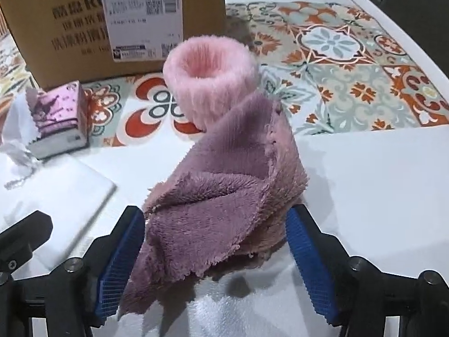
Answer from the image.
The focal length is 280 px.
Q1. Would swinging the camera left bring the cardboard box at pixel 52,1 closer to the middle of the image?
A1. yes

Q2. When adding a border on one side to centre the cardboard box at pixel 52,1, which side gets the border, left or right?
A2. left

